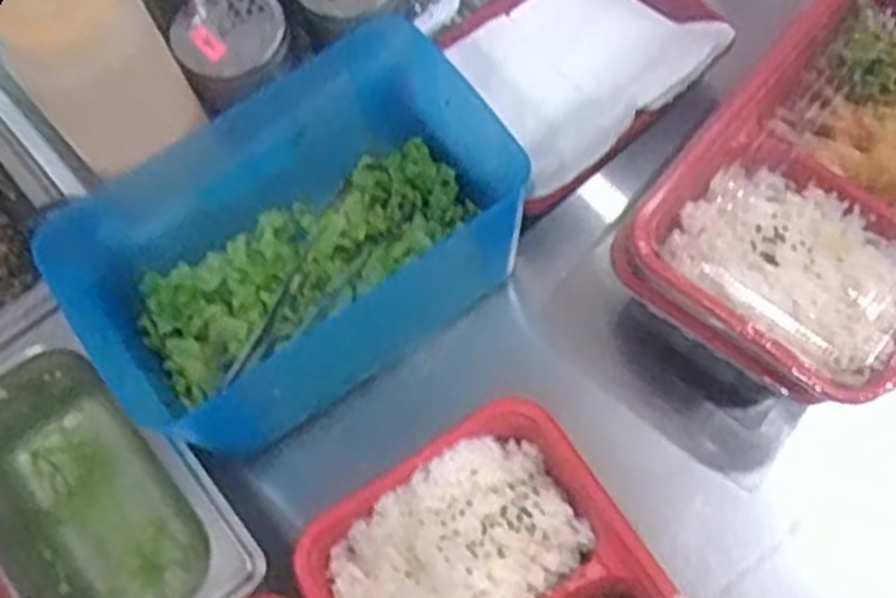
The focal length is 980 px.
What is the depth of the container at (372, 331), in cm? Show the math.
Endpoints: (93, 367), (501, 122)
Real size: about 24.7 cm
Size in pixels = sqrt((501 - 93)^2 + (367 - 122)^2) = 476 px
Depth = focal length * real size / size in pixels = 980 * 24.7 / 476 = 50.9 cm
